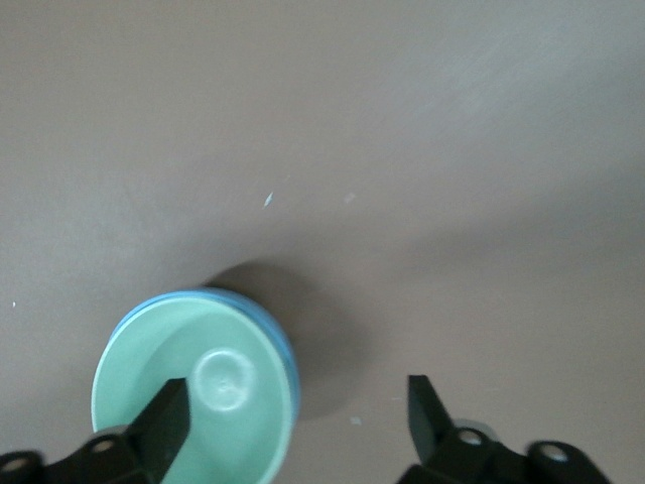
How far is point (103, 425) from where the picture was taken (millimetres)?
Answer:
It's about 244 millimetres away.
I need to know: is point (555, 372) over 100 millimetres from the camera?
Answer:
Yes.
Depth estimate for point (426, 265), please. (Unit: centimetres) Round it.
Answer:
The depth is 28 centimetres.
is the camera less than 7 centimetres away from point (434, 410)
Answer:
No.
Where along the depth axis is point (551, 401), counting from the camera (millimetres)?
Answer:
Estimated at 283 millimetres.
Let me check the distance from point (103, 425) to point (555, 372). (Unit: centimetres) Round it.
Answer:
Approximately 31 centimetres.
